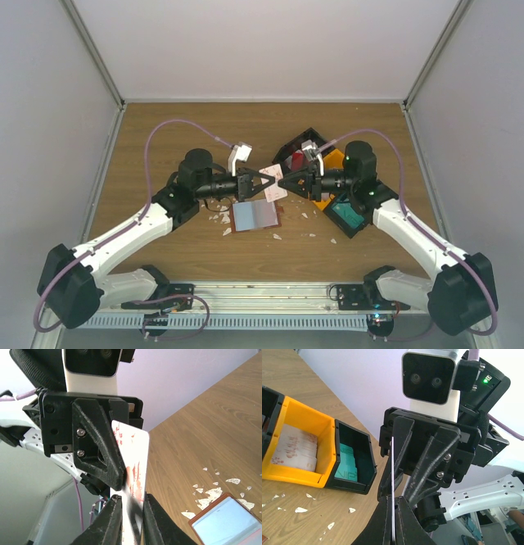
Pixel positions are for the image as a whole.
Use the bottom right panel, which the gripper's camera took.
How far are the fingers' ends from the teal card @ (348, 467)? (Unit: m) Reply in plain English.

Around 0.381 m, I'd say.

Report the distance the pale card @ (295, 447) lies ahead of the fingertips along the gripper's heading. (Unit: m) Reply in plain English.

0.267 m more.

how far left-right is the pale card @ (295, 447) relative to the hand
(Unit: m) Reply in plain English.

It's 0.229 m left.

